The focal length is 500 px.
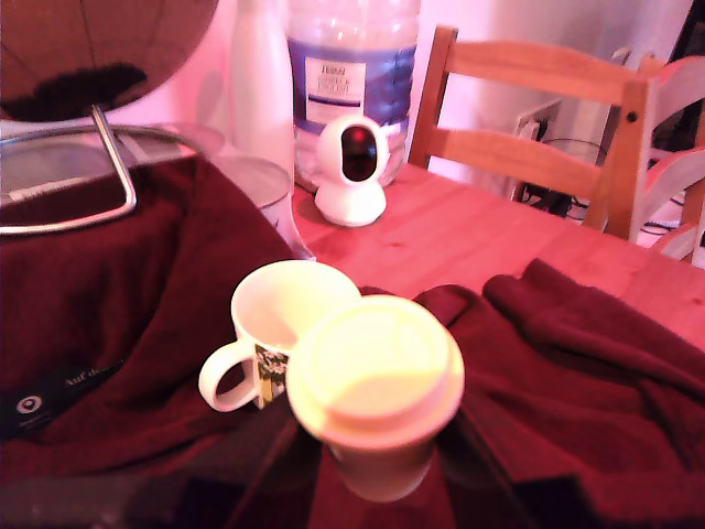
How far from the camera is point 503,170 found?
786mm

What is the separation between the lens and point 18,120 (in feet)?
0.97

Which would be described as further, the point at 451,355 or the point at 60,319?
the point at 60,319

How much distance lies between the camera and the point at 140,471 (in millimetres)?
298

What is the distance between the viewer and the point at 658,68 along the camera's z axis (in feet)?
1.94

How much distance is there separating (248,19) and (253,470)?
522 millimetres

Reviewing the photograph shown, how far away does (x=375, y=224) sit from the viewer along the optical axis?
1.902 feet

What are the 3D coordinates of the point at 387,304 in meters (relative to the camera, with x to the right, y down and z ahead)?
(0.007, 0.008, 0.108)

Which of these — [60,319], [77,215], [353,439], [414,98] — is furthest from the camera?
[414,98]

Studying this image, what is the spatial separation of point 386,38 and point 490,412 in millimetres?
525

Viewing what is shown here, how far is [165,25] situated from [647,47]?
1910mm

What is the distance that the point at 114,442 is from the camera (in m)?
0.30

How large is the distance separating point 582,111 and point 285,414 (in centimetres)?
148.4

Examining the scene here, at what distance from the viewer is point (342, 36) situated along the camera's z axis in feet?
1.75

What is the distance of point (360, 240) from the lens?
0.55 m

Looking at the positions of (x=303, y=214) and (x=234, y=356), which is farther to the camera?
(x=303, y=214)

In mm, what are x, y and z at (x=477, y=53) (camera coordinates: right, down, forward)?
(183, -324, 750)

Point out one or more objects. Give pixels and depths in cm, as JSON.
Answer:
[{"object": "pale coffee capsule", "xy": [375, 380], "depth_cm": 9.3}]
